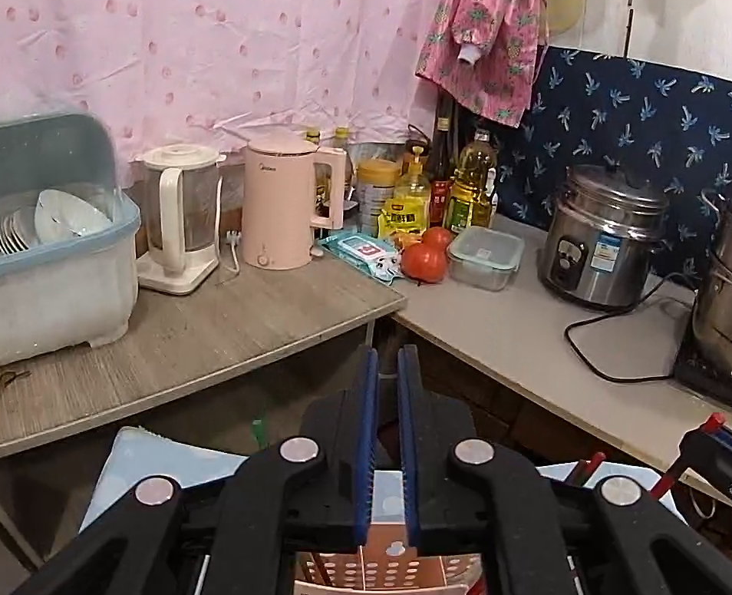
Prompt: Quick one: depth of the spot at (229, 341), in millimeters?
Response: 691

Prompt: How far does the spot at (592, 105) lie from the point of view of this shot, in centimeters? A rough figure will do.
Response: 102

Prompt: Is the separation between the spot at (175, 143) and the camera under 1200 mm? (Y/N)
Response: Y

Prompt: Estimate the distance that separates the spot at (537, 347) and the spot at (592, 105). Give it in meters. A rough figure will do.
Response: 0.66

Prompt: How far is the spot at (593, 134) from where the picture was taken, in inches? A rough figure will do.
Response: 41

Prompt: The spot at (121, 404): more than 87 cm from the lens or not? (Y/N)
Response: N

